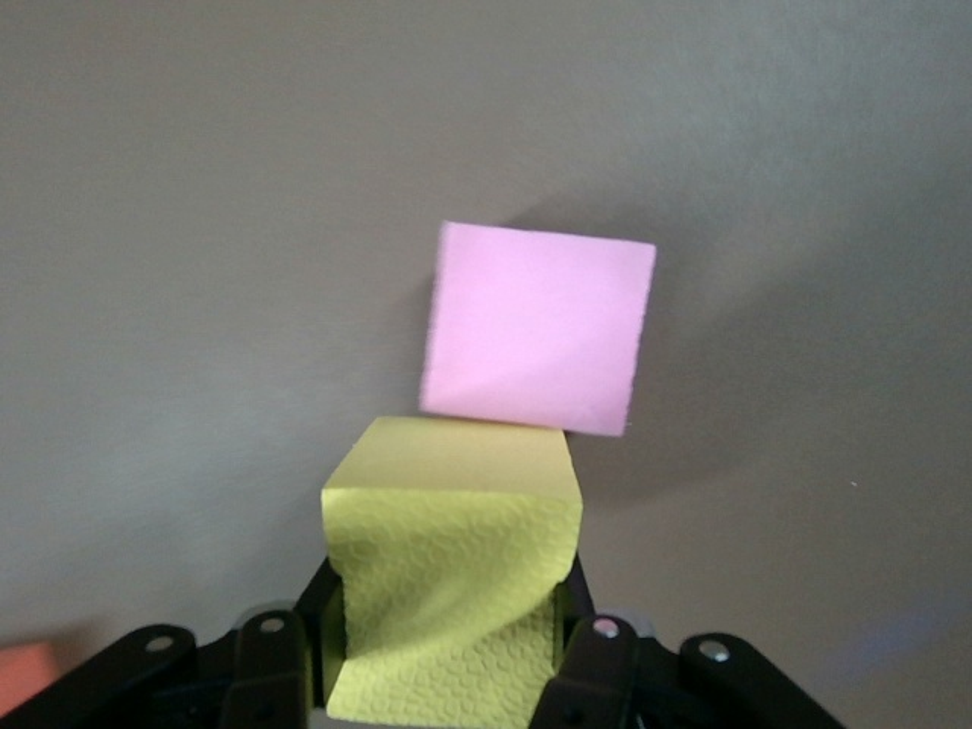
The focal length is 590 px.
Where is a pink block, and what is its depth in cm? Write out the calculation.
Pixel: (539, 325)
Opposite edges: (430, 314), (640, 341)
Span in pixels = sqrt((640 - 430)^2 + (341 - 314)^2) = 212 px
Physical span ≈ 6.5 cm
Distance from the camera = focal length * physical span / span in pixels = 590 * 6.5 / 212 = 18.1 cm
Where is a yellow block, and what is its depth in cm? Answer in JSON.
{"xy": [456, 518], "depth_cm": 12.9}
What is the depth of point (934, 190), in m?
0.222
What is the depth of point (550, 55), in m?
0.225
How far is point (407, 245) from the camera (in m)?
0.239
